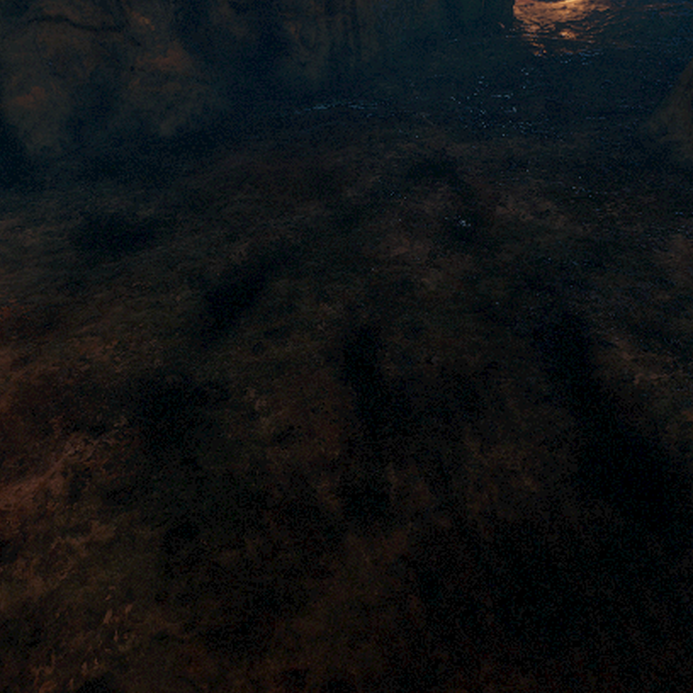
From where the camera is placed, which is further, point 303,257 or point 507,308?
point 303,257

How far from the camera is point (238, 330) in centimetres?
438

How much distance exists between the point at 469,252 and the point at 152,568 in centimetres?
364

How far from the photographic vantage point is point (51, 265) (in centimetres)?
525

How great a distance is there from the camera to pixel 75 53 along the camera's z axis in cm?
689

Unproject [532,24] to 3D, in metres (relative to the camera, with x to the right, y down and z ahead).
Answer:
(3.70, -6.46, 10.33)

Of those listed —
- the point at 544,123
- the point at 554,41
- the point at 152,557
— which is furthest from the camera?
the point at 554,41

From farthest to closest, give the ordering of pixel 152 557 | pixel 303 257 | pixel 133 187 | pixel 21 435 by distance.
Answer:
pixel 133 187
pixel 303 257
pixel 21 435
pixel 152 557

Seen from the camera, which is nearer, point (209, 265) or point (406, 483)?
point (406, 483)

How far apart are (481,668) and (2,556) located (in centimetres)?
259

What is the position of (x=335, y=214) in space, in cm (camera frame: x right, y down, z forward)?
(-13, -141, 560)

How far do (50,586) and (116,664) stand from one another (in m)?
0.63

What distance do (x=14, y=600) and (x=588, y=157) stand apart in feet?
21.6

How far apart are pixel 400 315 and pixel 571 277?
5.14 feet

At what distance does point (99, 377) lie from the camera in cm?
397

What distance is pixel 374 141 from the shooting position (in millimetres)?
6550

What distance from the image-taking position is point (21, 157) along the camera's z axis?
22.3ft

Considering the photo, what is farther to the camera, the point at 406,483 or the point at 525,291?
the point at 525,291

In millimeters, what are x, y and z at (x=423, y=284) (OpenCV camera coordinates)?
(653, -565, 4706)

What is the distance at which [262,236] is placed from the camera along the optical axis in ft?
17.3

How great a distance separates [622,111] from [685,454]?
18.0ft

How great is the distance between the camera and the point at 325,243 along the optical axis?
521 cm

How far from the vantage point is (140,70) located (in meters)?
6.87
